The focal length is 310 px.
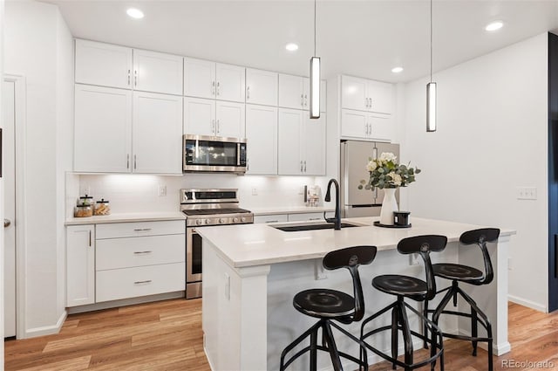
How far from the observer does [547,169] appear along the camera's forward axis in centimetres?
307

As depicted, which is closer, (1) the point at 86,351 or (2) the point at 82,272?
(1) the point at 86,351

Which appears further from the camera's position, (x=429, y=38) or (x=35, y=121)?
(x=429, y=38)

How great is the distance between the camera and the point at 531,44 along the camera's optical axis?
3.20m

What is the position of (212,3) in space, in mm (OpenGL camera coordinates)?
(-559, 1521, -2633)

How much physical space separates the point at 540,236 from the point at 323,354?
2622 mm

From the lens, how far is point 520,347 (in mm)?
2455

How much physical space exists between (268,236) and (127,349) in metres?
1.46

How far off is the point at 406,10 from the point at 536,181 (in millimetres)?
2137

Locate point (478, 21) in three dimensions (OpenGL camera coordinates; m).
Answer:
(1.84, 1.51, -2.89)

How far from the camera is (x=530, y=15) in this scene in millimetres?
2789

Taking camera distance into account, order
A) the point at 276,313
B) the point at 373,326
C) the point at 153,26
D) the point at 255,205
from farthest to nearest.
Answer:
the point at 255,205, the point at 153,26, the point at 373,326, the point at 276,313

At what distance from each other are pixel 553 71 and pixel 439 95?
1228mm

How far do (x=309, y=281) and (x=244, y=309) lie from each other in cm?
61

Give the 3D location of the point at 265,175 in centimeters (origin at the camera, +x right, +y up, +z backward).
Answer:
(-18, 14, -418)

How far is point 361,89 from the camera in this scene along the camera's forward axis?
14.7 ft

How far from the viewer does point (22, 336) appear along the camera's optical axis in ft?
8.39

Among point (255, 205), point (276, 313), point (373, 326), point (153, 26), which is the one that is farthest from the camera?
point (255, 205)

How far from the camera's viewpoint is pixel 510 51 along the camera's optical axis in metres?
3.39

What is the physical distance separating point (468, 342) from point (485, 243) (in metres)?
0.94

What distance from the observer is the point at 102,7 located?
2.66m

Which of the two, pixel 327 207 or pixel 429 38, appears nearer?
pixel 429 38

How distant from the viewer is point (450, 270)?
223 cm
